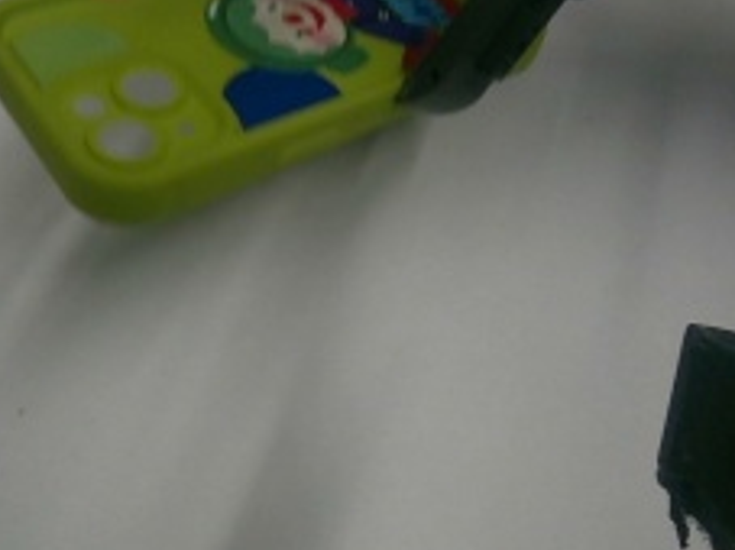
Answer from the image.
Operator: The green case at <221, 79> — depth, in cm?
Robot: Roughly 17.2 centimetres
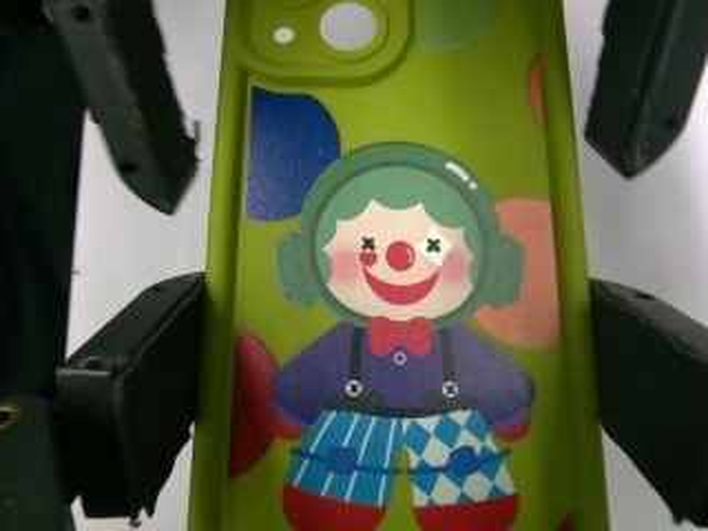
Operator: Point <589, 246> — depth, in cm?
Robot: Roughly 18.3 centimetres
